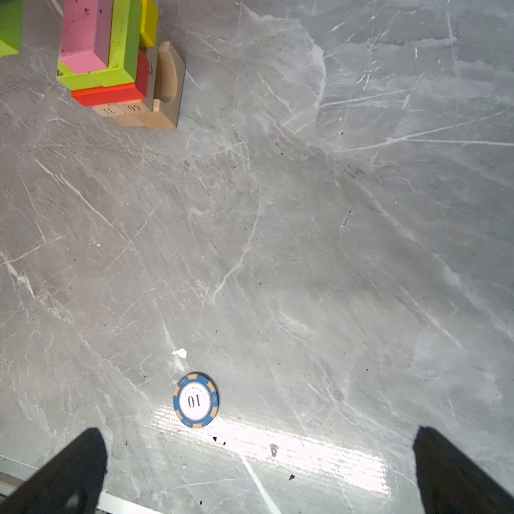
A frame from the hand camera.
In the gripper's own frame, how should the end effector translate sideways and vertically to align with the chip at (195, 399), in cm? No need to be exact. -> left 5 and down 12
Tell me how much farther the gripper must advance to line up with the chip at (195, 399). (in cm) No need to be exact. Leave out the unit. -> 12
